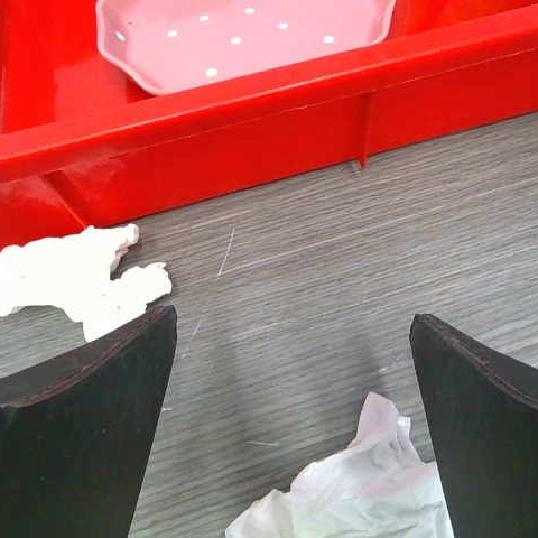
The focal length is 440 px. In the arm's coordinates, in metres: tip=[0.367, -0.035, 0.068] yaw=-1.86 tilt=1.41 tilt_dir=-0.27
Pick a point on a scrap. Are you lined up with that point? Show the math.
Scrap: at (353, 494)
Where the gripper would land, going straight down: (301, 368)
Gap right in the image ≈ 0.020 m
Gap up in the image ≈ -0.050 m
Image right, in the arm's axes = (cos(yaw), sin(yaw)) = (cos(-1.86), sin(-1.86)) = (-0.285, -0.958)
Image up, in the arm's axes = (-sin(yaw), cos(yaw)) = (0.958, -0.285)
Move = gap right × image right + gap up × image up = 0.020 × (-0.285, -0.958) + (-0.050) × (0.958, -0.285) = (-0.054, -0.005) m
Target = tip + move = (0.367, -0.035) + (-0.054, -0.005) = (0.313, -0.040) m
Length of the move = √((-0.054)² + (-0.005)²) = 0.054 m
Lined up (within 0.02 m)? 0.054 ≥ 0.02, so no
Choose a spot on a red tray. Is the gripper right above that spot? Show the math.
Red tray: at (276, 112)
Where the gripper would land, going straight down: (301, 368)
Gap right in the image ≈ -0.006 m
Gap up in the image ≈ 0.082 m
Image right, in the arm's axes = (cos(yaw), sin(yaw)) = (cos(-1.86), sin(-1.86)) = (-0.285, -0.958)
Image up, in the arm's axes = (-sin(yaw), cos(yaw)) = (0.958, -0.285)
Move = gap right × image right + gap up × image up = -0.006 × (-0.285, -0.958) + 0.082 × (0.958, -0.285) = (0.080, -0.018) m
Target = tip + move = (0.367, -0.035) + (0.080, -0.018) = (0.447, -0.053) m
Length of the move = √(0.080² + (-0.018)²) = 0.082 m
Lined up (within 0.02 m)? 0.082 ≥ 0.02, so no
